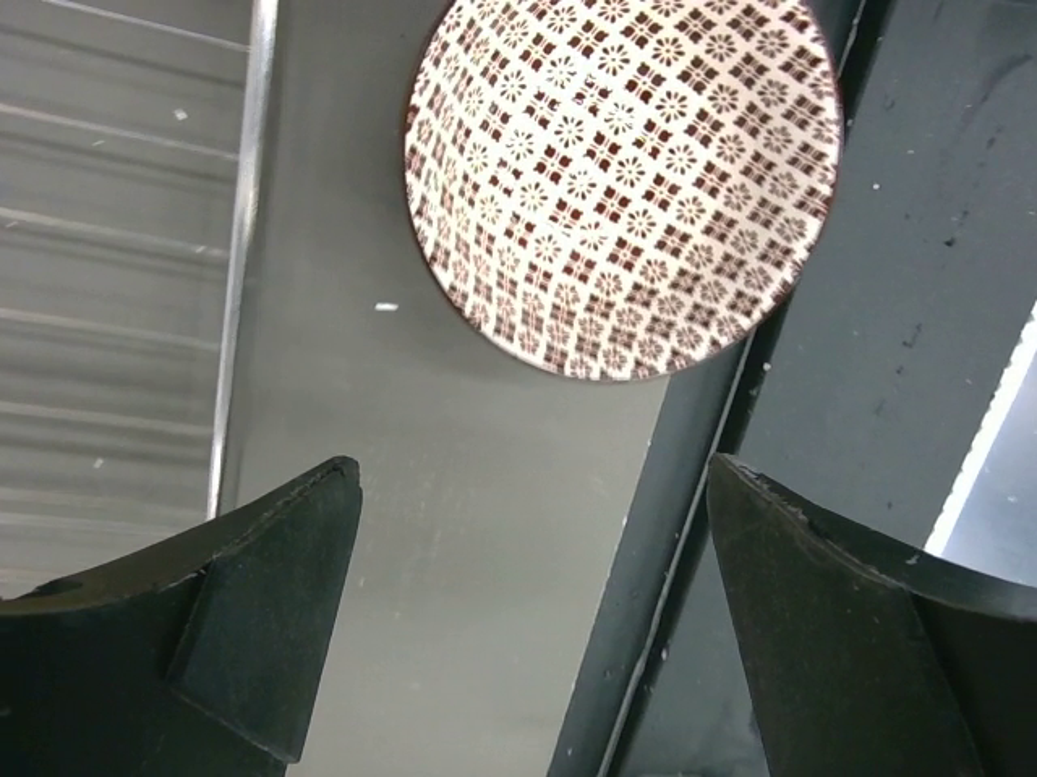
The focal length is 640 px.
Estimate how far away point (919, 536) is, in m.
0.309
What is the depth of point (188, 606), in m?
0.077
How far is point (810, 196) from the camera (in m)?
0.174
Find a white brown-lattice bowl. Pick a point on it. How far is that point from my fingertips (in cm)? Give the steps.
Where the fingertips would meet: pixel (530, 471), depth ~ 14.9 cm
White brown-lattice bowl: pixel (621, 161), depth ~ 20.8 cm
Ahead = object depth - fingertip depth = 20.8 - 14.9 = 5.9 cm
Right of the fingertips ~ 3.0 cm
Down from the fingertips ~ -9.4 cm
Straight-line distance = sqrt(ahead**2 + right**2 + down**2) = sqrt(5.9**2 + 3.0**2 + (-9.4)**2) = 11.5 cm
